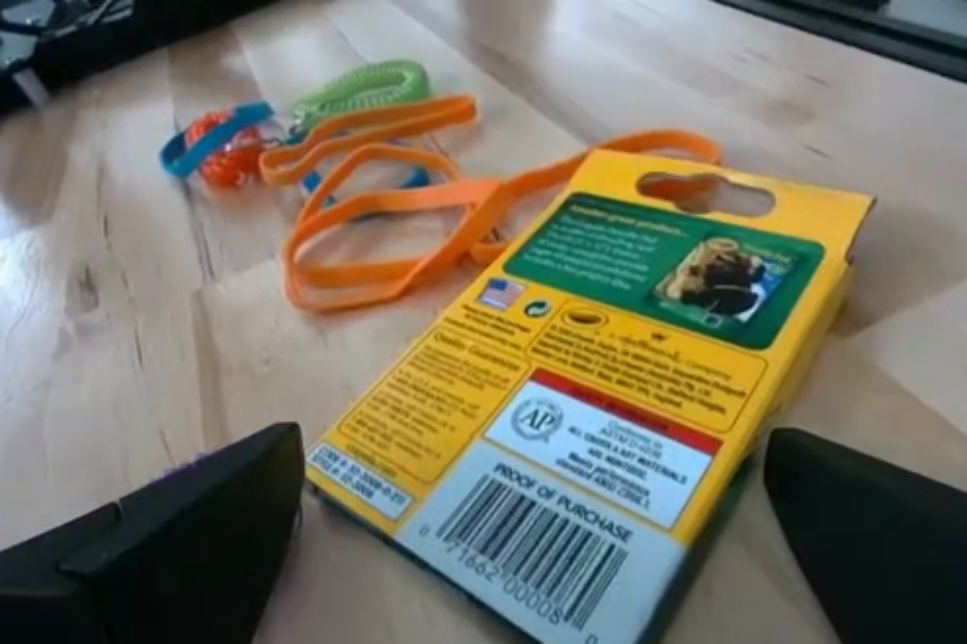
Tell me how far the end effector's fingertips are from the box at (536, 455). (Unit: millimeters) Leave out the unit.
8
